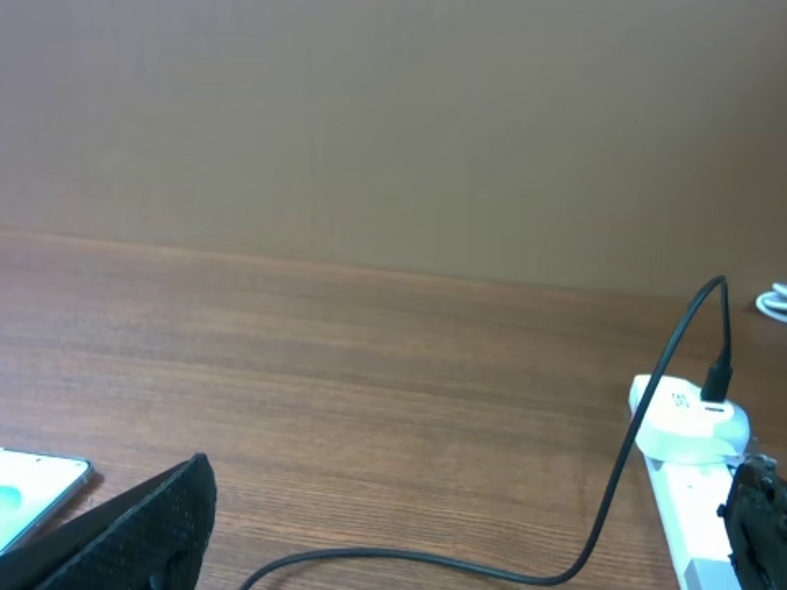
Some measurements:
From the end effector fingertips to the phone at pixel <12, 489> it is 13.3 inches.
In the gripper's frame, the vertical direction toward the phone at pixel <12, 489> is down.
